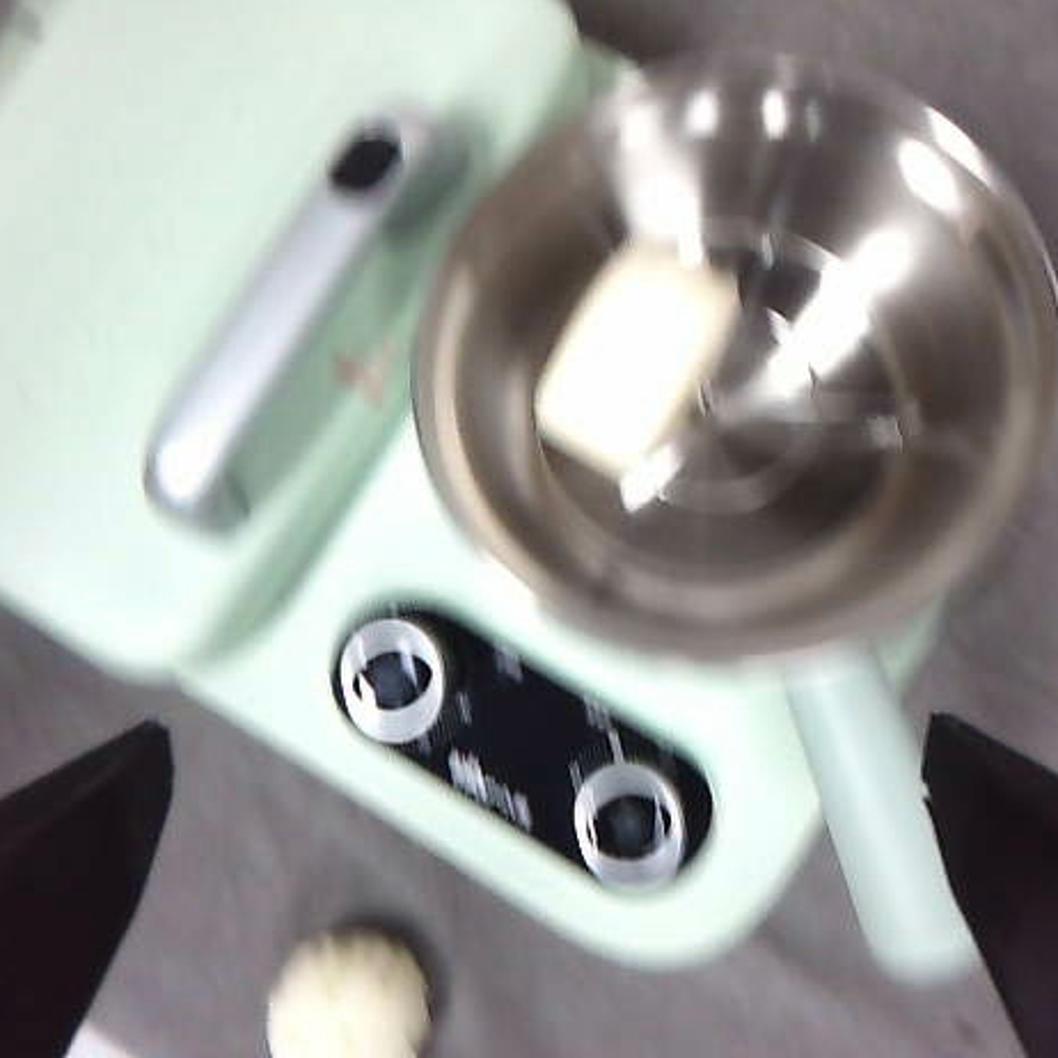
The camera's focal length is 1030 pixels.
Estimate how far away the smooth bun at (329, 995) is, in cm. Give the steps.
Physical size ≈ 5.5 cm
Endpoints: (271, 995), (427, 995)
Size in the image = 427 - 271 = 156 px
Distance from the camera = focal length * physical size / size in the image = 1030 * 5.5 / 156 = 36.3 cm
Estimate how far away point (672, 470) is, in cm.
28.5
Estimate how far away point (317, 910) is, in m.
0.388
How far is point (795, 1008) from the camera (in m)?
0.368
